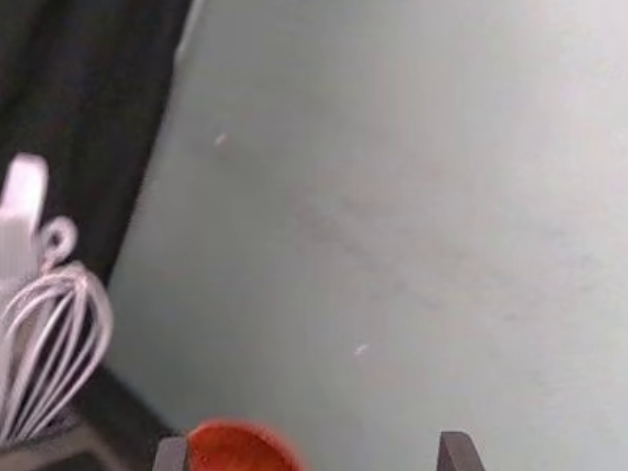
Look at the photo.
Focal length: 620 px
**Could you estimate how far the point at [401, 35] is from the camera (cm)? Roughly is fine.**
73 centimetres

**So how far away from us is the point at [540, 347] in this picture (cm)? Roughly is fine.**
69 centimetres

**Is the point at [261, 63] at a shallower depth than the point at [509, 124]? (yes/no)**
no

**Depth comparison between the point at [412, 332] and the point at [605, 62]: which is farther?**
the point at [412, 332]

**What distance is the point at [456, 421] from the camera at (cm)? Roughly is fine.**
74 centimetres

